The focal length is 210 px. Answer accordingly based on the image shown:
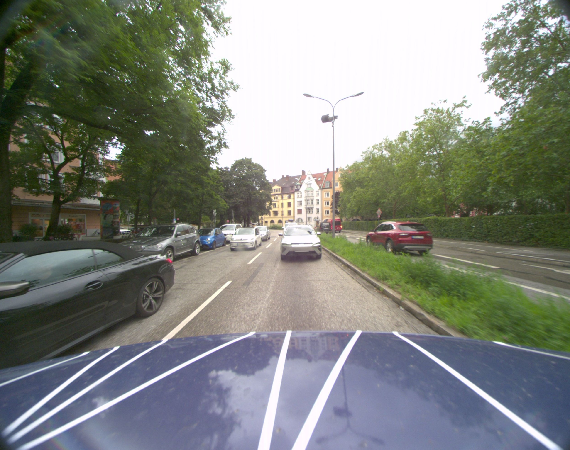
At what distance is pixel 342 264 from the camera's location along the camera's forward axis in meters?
7.75

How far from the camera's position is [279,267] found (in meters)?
8.05

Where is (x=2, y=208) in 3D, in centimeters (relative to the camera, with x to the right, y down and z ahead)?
(-1070, -61, 809)

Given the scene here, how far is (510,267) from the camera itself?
782cm

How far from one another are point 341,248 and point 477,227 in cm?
1139

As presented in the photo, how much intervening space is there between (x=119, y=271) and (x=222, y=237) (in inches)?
493

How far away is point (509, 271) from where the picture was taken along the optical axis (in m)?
7.11

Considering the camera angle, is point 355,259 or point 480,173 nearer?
point 355,259

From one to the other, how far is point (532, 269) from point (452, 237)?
35.3 feet

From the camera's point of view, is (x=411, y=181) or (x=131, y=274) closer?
(x=131, y=274)

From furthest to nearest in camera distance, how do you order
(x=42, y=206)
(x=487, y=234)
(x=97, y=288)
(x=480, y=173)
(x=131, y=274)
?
(x=42, y=206)
(x=487, y=234)
(x=480, y=173)
(x=131, y=274)
(x=97, y=288)

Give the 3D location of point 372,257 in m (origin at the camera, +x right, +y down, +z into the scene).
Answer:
(3.28, 1.20, 7.64)

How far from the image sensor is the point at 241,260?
10.00 meters

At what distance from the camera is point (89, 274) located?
3459 mm

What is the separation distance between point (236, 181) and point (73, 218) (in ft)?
80.1

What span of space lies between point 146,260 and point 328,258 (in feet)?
24.1

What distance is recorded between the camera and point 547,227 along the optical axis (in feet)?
34.2

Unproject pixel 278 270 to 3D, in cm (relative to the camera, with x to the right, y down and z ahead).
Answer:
(-23, 169, 770)

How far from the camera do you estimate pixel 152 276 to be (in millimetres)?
3808

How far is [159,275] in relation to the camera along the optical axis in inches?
157

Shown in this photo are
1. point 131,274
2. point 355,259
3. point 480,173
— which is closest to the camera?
point 131,274

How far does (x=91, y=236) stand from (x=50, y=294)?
110ft
